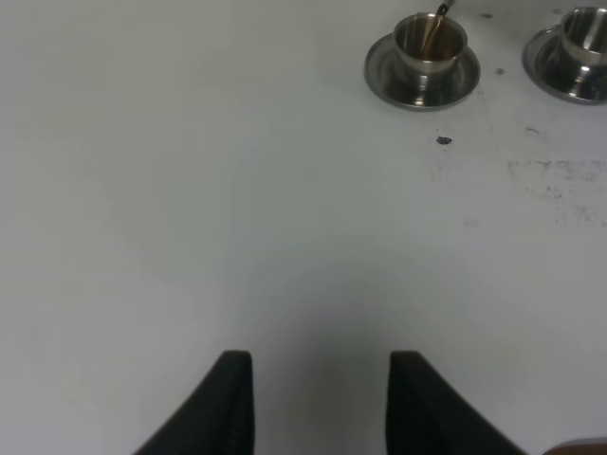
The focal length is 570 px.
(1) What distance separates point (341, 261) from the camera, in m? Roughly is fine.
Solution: ~0.42 meters
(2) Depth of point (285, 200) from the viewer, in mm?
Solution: ~450 millimeters
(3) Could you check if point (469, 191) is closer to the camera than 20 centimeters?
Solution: No
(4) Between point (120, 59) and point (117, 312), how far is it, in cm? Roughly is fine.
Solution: ~27 centimeters
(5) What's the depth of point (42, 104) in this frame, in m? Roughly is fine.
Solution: ~0.52 meters
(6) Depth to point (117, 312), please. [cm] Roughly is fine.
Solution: ~39 centimeters
